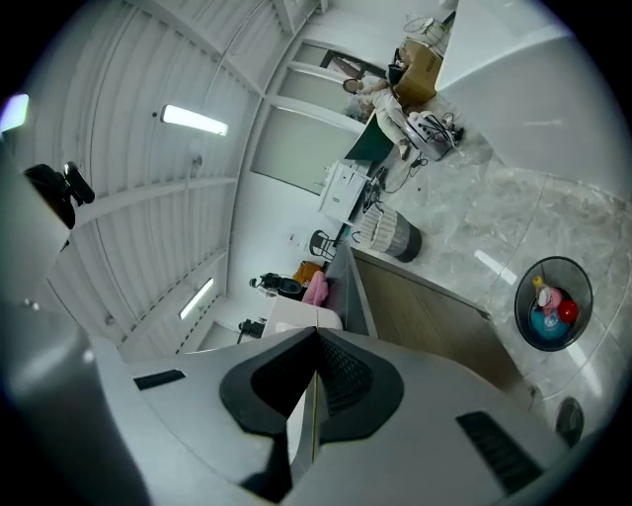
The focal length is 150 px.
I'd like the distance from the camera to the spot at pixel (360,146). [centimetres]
Maybe 211.2 centimetres.
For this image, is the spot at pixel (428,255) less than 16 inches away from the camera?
no
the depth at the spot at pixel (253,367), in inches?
Depth: 2.5 inches.
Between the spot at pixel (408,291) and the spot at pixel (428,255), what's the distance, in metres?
0.881 metres or so.
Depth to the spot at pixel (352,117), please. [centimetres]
239.8 centimetres.
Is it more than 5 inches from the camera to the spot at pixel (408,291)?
yes
